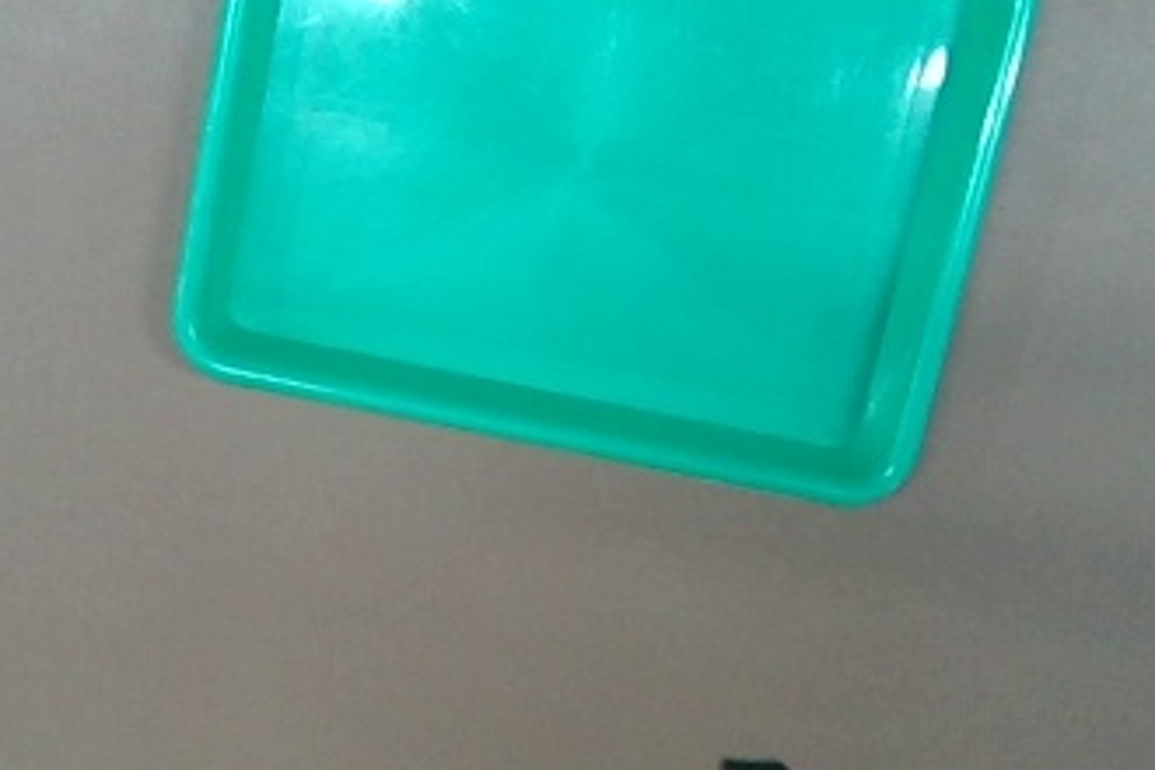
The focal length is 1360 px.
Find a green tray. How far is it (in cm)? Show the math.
Location: (600, 152)
Edge pixels: (209, 78), (977, 232)
Size in the image = √((977 - 209)² + (232 - 78)²) = 783 px
Physical size ≈ 33.9 cm
Depth = focal length × physical size / size in the image = 1360 × 33.9 / 783 = 58.9 cm
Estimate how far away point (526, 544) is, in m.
0.64
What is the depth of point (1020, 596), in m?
0.63
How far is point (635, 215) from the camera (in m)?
0.61
